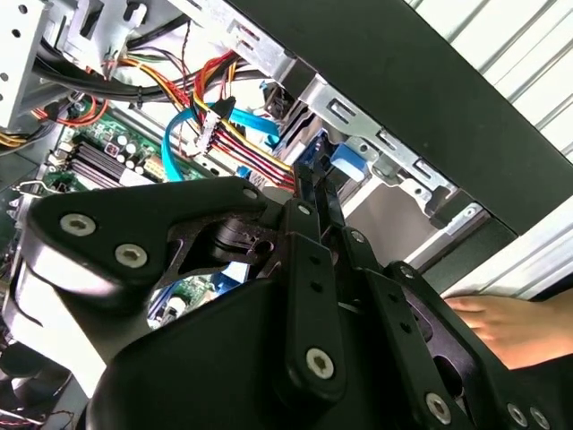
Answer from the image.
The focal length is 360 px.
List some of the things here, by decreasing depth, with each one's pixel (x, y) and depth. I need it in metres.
- green motherboard: [192, 289]; 0.404 m
- green motherboard: [60, 182]; 0.333 m
- green motherboard: [107, 129]; 0.307 m
- multicolored wire bundle: [91, 116]; 0.281 m
- black cable: [182, 20]; 0.270 m
- black cable: [116, 90]; 0.238 m
- black cable: [83, 79]; 0.222 m
- black cable: [46, 49]; 0.178 m

